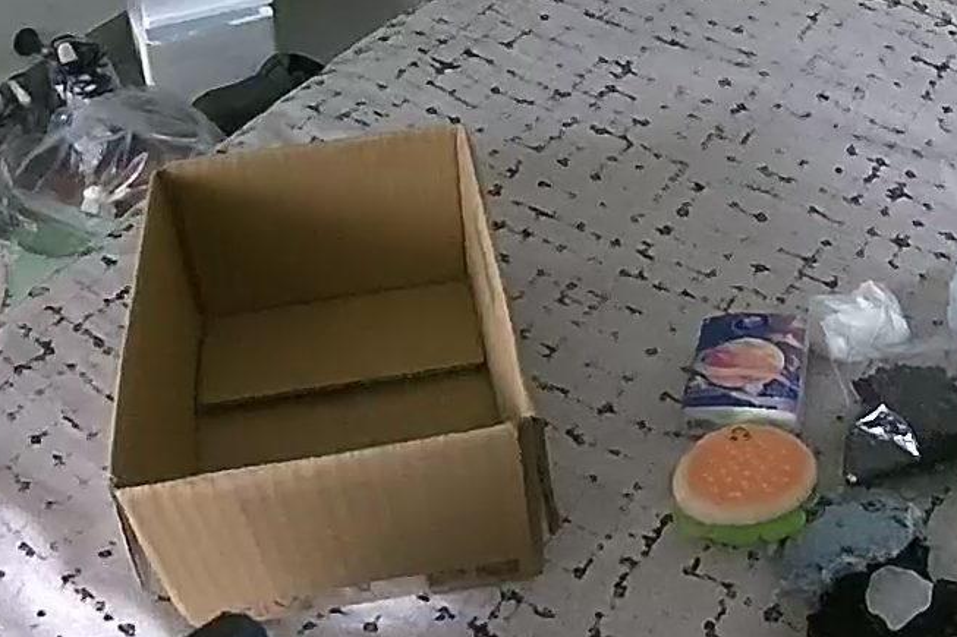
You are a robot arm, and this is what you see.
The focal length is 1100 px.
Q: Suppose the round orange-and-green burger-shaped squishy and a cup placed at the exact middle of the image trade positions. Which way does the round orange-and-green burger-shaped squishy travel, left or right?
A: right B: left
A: B
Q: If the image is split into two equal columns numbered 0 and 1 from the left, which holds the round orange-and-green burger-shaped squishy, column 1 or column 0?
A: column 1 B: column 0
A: A
